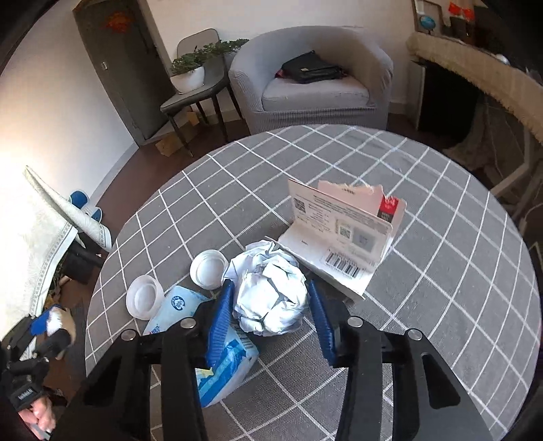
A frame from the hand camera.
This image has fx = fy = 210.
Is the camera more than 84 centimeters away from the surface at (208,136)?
yes

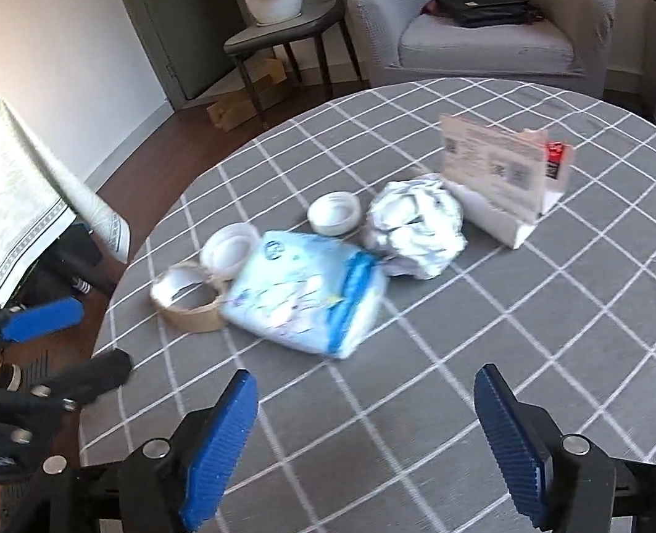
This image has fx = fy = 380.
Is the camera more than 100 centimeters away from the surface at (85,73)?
yes

